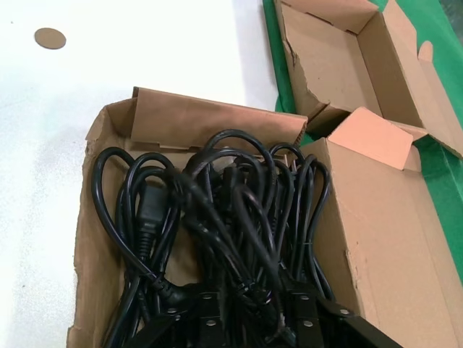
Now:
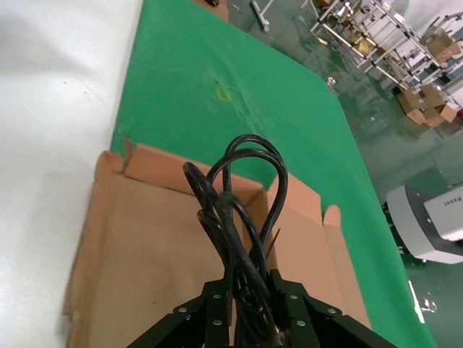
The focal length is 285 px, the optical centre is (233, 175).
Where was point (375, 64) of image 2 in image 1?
out of view
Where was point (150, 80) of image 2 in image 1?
out of view
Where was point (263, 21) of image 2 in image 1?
out of view
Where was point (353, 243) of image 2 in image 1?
[444, 75]
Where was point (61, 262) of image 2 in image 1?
[260, 48]
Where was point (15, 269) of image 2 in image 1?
[238, 47]
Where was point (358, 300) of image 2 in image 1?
[451, 111]
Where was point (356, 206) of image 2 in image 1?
[444, 49]
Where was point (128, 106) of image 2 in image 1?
out of view
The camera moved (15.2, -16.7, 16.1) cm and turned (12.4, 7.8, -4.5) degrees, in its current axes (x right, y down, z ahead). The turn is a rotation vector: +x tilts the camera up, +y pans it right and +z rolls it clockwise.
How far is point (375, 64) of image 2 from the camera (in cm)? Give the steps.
In image 1: out of view, so can't triangulate
Estimated depth ≈ 432.8 cm
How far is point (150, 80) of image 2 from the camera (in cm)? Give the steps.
In image 1: out of view, so can't triangulate
Estimated depth ≈ 44.9 cm
